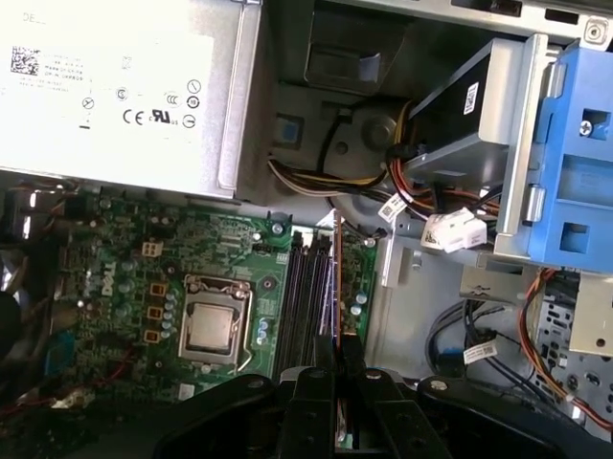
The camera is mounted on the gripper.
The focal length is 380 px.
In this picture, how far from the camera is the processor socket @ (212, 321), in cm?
29.0

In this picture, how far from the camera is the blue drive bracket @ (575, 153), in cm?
14.0

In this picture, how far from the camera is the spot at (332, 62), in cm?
15.0

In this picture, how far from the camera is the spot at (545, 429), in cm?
8.4

